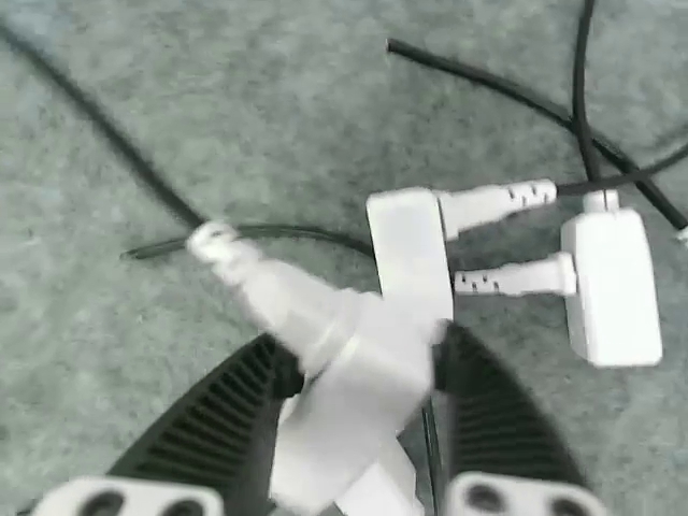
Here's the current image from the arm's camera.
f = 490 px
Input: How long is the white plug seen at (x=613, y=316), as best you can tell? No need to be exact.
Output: About 2 in, I think.
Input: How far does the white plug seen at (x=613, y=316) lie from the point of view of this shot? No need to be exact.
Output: The white plug seen at (x=613, y=316) sits about 6 in away.
